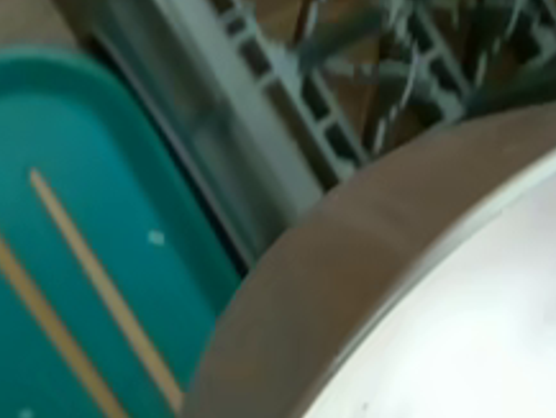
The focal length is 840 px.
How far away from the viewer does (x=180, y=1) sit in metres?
0.226

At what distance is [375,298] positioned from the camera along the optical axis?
69mm

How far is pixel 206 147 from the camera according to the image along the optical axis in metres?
0.274

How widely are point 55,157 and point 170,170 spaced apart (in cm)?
4.5

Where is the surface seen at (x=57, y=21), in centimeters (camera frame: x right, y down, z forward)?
(-8.6, -7.2, 31.7)

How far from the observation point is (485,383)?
0.127 meters

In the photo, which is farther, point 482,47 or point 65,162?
point 482,47

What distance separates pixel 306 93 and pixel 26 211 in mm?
118

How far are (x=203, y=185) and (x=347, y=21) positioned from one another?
3.79 inches

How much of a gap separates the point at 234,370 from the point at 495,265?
0.047 m

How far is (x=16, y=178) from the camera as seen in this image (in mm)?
305

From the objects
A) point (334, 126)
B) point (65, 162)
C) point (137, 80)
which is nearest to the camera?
point (137, 80)

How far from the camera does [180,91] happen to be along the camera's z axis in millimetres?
268

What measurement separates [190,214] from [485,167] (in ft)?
0.790

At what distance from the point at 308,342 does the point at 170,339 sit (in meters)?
0.251

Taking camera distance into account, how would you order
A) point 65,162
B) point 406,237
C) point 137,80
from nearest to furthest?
point 406,237
point 137,80
point 65,162

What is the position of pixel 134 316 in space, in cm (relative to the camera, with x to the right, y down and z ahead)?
(-5.6, 4.1, 31.6)

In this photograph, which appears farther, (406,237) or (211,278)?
(211,278)

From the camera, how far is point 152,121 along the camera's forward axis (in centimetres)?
30.7

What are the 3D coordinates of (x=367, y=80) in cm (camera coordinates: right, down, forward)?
(3.4, -5.1, 34.2)

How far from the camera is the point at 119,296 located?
12.37 inches

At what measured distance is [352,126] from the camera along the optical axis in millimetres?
341

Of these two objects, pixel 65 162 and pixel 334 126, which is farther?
pixel 334 126
